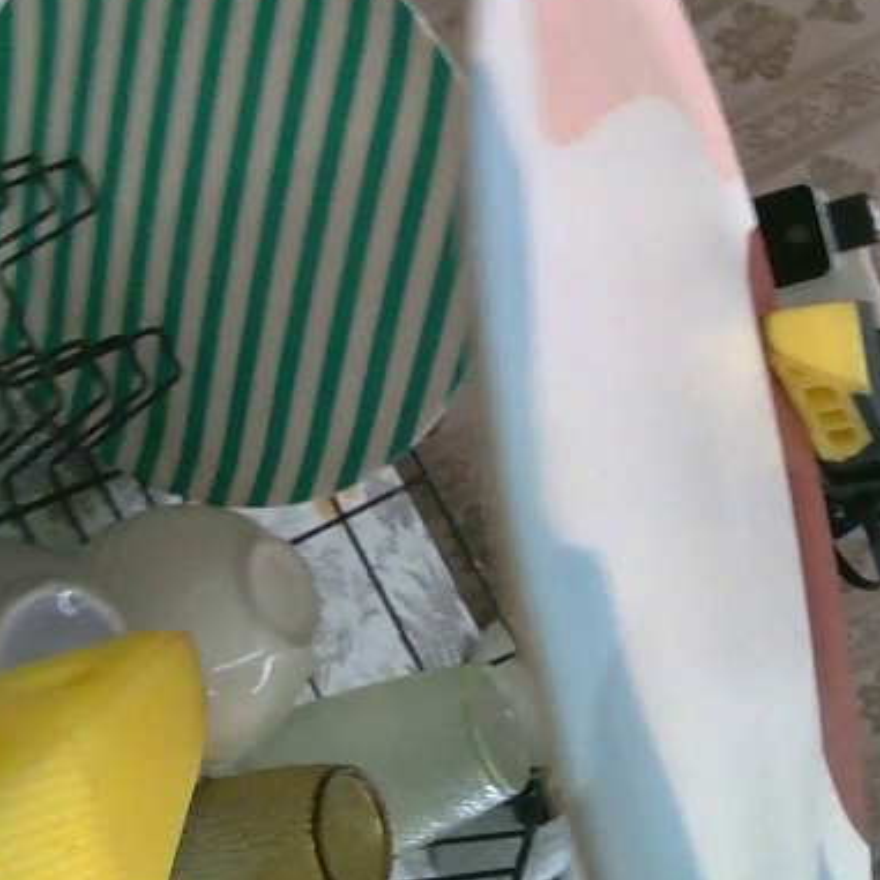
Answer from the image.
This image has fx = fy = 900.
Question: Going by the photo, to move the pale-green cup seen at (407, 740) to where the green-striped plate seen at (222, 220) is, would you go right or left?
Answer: left

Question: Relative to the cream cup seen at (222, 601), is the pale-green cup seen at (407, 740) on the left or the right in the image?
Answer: right

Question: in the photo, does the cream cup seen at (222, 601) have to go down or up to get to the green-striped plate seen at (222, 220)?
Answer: up

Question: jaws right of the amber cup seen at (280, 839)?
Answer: Yep

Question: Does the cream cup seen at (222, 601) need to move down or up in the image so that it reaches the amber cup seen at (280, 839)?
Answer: down

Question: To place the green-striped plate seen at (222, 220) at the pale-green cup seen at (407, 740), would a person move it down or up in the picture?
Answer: down

